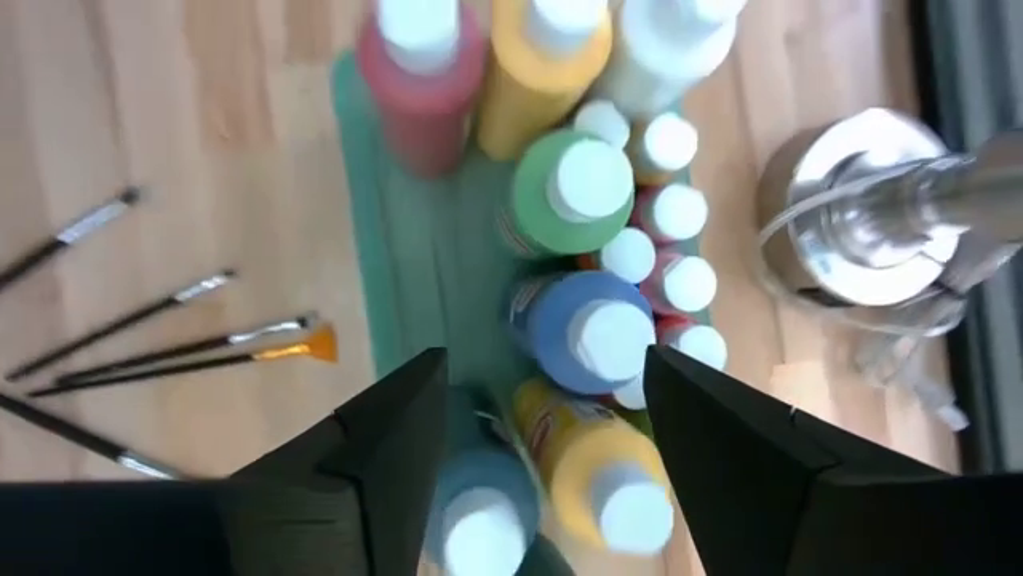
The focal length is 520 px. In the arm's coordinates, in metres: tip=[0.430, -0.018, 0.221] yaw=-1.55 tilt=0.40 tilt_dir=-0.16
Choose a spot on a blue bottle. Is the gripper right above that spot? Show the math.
Blue bottle: pixel (584, 327)
Where the gripper would land: (500, 323)
Offset right in the image ≈ 0.020 m
Offset up in the image ≈ 0.006 m
Image right, in the arm's axes = (cos(yaw), sin(yaw)) = (cos(-1.55), sin(-1.55)) = (0.021, -1.000)
Image up, in the arm's axes = (-sin(yaw), cos(yaw)) = (1.000, 0.021)
Move = offset right × image right + offset up × image up = 0.020 × (0.021, -1.000) + 0.006 × (1.000, 0.021) = (0.006, -0.020) m
Goal = tip + move = (0.430, -0.018) + (0.006, -0.020) = (0.436, -0.038) m
Length of the move = √(0.006² + (-0.020)²) = 0.021 m
Lined up (within 0.02 m)? 0.021 ≥ 0.02, so no
